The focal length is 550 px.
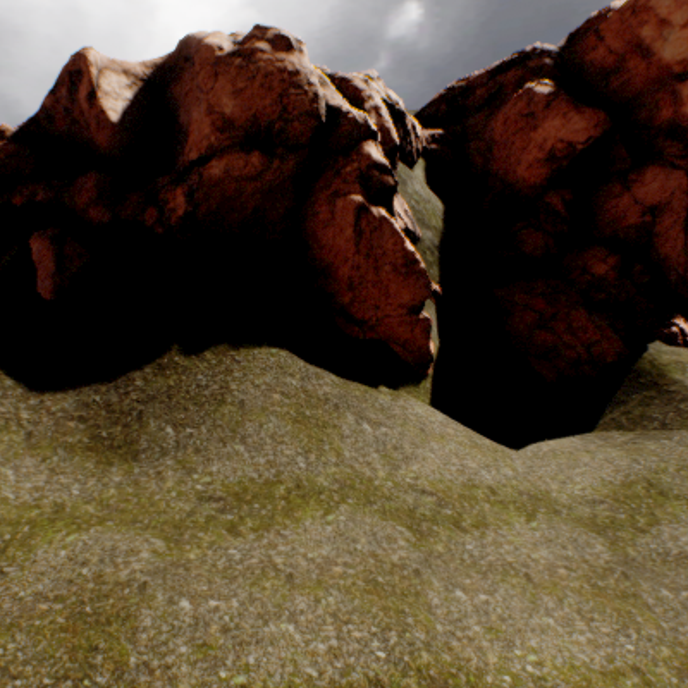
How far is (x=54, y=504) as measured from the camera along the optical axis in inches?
260

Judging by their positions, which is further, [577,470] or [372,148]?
[372,148]

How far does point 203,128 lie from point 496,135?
9.19m

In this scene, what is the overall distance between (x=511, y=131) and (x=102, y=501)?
46.5 feet

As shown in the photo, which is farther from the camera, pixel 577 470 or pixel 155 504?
pixel 577 470

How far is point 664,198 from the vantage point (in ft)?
47.5

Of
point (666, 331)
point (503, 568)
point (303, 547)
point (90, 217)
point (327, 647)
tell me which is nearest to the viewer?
point (327, 647)

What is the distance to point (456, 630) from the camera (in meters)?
5.47

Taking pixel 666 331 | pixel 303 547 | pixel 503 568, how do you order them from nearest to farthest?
pixel 303 547 < pixel 503 568 < pixel 666 331

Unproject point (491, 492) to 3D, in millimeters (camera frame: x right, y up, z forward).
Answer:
(2257, -2311, 8220)

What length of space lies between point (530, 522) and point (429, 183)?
1087 cm

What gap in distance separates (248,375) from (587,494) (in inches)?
233

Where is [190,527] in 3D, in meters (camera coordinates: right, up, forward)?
(-1.84, -2.20, 6.31)

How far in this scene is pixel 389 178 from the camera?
10993 mm

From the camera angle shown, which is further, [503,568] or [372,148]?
[372,148]

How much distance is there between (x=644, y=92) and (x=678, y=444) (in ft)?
31.9

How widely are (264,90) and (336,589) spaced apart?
8605 millimetres

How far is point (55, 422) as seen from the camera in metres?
7.82

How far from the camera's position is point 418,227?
1385cm

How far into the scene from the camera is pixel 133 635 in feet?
15.6

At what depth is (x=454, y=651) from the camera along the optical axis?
17.1 ft

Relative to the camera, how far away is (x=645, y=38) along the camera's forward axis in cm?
1514

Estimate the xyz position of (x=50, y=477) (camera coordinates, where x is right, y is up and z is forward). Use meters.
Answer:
(-3.89, -1.79, 7.07)
